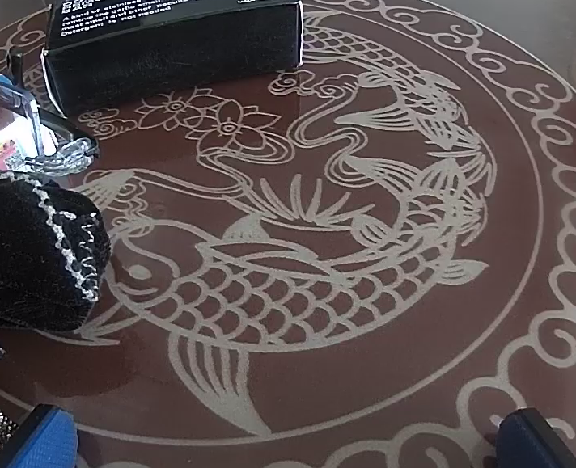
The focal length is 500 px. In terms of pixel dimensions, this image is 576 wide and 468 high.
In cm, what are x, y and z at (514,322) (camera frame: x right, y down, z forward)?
(6.4, 2.4, 12.8)

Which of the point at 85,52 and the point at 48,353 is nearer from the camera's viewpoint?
the point at 48,353

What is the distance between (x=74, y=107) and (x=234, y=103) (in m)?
0.06

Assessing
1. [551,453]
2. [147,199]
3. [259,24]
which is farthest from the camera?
[259,24]

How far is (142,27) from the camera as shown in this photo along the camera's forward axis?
16.7cm

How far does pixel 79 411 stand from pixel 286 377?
53 mm

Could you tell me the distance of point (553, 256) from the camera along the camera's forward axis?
14.4 centimetres

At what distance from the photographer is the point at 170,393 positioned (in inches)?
4.54

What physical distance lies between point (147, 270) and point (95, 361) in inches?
1.22

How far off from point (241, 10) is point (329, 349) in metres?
0.13

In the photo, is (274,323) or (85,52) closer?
(274,323)

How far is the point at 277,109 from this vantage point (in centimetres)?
18.7

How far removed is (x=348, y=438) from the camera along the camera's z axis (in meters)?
0.11

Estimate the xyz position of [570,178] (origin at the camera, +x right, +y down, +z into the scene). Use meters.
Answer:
(0.107, -0.023, 0.167)

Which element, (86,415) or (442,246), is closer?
(86,415)

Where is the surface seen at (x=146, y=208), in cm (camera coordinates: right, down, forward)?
(-4.5, -0.8, 15.4)

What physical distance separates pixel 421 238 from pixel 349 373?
0.05 meters

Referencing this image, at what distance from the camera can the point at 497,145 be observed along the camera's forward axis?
177mm

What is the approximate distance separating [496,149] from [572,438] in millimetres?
109

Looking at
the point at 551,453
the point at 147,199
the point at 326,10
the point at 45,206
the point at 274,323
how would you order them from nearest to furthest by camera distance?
the point at 551,453 < the point at 45,206 < the point at 274,323 < the point at 147,199 < the point at 326,10

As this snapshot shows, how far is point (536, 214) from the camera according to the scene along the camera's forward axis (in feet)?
0.51

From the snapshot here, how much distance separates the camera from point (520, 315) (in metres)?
0.13

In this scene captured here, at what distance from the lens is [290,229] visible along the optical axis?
14.9 centimetres
